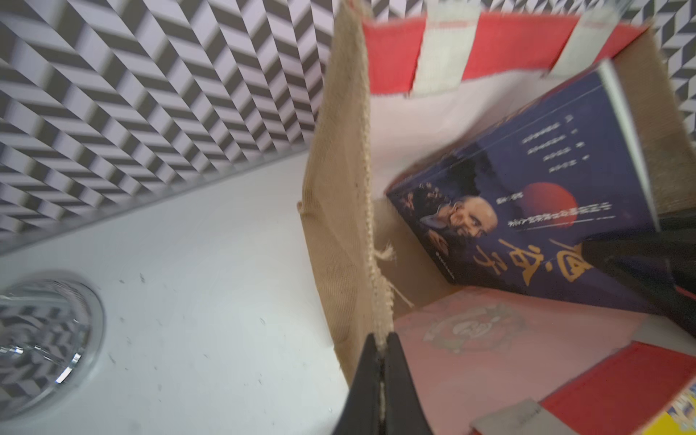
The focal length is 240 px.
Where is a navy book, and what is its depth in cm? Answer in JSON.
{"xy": [547, 183], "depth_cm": 16.8}
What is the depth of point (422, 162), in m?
0.27
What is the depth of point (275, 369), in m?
0.31
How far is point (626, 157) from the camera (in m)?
0.13
